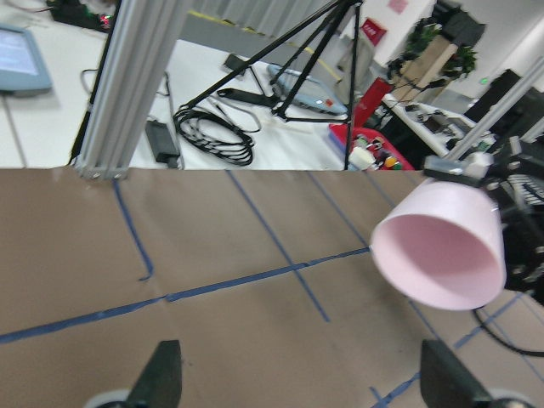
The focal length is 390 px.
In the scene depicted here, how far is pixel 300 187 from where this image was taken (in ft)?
2.824

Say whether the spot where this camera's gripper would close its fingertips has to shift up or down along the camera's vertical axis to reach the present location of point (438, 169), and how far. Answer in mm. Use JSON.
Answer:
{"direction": "up", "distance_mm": 84}

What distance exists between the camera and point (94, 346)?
41.7 centimetres

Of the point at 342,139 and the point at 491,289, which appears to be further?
the point at 342,139

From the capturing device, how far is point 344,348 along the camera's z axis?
0.603 meters

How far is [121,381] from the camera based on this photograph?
1.334 feet

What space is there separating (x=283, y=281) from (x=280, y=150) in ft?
1.799

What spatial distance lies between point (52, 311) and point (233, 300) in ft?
0.741

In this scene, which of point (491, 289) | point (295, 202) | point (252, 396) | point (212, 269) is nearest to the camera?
point (491, 289)

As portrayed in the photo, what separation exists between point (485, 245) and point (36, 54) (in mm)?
866

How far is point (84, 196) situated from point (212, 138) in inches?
17.71

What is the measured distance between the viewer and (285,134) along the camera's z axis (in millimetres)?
1191

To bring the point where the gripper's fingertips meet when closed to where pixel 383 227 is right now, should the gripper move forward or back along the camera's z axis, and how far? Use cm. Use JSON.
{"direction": "forward", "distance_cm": 13.0}

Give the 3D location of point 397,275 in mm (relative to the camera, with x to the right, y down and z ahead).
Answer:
(91, 52, 291)

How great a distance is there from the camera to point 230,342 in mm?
506

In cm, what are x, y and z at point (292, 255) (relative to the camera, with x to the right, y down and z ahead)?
(3.3, 8.7, 69.1)

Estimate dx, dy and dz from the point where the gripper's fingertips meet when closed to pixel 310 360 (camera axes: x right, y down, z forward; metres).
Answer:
(0.039, 0.160, 0.393)

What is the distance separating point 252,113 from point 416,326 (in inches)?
29.42

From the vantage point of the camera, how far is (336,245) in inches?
30.73

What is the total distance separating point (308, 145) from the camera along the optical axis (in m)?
1.220

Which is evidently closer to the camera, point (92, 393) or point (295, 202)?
point (92, 393)

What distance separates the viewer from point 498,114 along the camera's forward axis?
4.080 feet

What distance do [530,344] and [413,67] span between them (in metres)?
1.602

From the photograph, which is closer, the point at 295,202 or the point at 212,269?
the point at 212,269

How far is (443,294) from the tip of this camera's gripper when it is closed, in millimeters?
157

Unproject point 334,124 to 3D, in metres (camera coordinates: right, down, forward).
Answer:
(0.205, -0.277, 1.342)

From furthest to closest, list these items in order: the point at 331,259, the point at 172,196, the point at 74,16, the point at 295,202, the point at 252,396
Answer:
the point at 74,16 → the point at 295,202 → the point at 331,259 → the point at 172,196 → the point at 252,396
